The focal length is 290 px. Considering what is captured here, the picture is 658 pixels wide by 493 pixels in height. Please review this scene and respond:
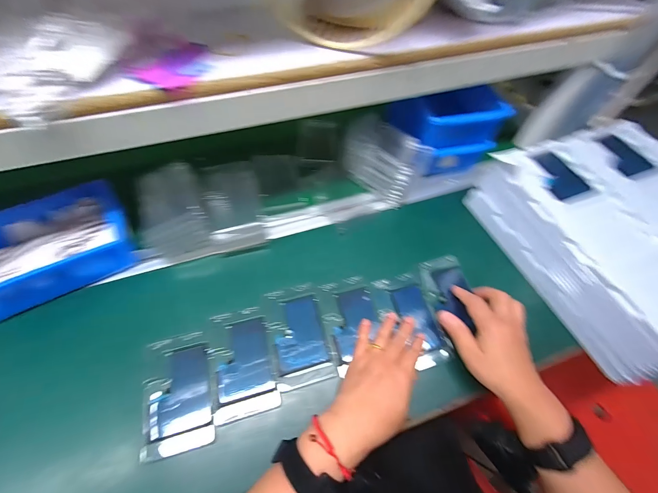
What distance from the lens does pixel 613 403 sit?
0.628 meters

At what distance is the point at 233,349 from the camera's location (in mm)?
367

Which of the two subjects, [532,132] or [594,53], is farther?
[532,132]

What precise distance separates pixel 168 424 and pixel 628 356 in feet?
1.748

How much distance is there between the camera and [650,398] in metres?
0.594

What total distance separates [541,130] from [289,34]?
495mm

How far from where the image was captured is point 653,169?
17.83 inches

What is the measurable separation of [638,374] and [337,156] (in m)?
0.503

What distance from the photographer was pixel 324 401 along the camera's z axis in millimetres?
346

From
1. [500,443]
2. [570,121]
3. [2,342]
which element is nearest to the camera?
[500,443]

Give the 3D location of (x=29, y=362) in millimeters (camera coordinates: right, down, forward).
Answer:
(-365, 142, 357)

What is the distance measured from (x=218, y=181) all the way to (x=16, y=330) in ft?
1.033

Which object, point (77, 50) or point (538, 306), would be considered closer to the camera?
point (77, 50)

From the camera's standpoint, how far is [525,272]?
445mm

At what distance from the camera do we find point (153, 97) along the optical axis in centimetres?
27.3

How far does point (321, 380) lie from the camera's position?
35.5 cm

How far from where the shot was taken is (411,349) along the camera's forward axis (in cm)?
35.4

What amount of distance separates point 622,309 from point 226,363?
0.467 metres

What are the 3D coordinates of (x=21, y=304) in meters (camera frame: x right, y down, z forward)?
(-0.384, 0.072, 0.365)

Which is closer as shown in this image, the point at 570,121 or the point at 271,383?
the point at 271,383

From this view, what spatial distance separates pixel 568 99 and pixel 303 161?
463mm

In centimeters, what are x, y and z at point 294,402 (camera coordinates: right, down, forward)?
(-4.0, 18.3, 34.4)

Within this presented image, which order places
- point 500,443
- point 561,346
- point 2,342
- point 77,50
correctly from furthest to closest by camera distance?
point 561,346, point 2,342, point 500,443, point 77,50
